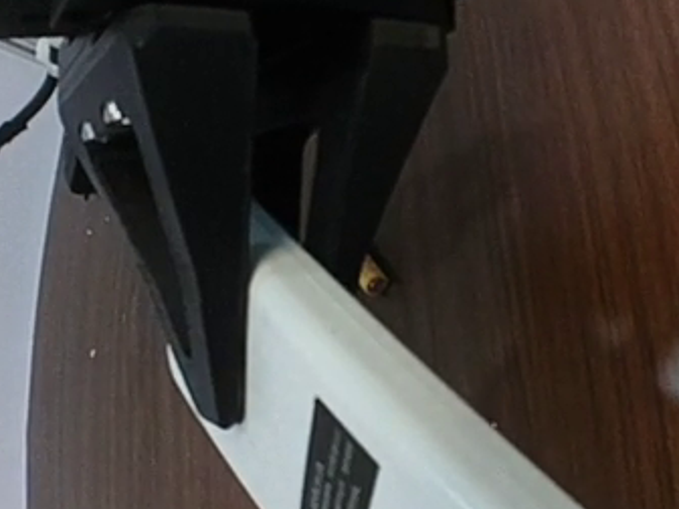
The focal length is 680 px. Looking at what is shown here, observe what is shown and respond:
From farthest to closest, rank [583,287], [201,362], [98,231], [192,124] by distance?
[98,231], [583,287], [201,362], [192,124]

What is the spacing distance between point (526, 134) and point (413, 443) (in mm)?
178

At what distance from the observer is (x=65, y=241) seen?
23.69 inches

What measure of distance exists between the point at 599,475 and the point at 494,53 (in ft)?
0.552

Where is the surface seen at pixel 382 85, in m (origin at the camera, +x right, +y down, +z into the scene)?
(0.007, -0.030, 0.119)

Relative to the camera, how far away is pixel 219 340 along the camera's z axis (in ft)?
0.386

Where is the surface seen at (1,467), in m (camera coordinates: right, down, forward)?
(-0.334, 0.195, 0.585)

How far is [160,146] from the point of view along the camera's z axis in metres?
0.098

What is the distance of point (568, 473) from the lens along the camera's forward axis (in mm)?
193

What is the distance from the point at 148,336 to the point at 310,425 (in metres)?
0.337

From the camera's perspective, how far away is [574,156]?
0.727ft

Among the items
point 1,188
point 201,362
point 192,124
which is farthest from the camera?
point 1,188

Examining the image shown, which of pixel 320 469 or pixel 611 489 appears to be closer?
pixel 320 469

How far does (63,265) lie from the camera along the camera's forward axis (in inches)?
23.22

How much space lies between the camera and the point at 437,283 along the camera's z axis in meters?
0.253

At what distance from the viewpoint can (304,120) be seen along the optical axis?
0.454ft

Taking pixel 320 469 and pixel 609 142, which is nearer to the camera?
pixel 320 469

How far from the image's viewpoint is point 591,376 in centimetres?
19.7

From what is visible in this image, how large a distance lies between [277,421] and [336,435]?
0.75 inches

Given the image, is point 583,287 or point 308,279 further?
point 583,287

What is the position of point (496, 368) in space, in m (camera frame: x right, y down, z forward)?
(0.053, 0.039, 0.224)

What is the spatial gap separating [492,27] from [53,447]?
46.8cm

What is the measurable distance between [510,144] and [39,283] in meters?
0.548
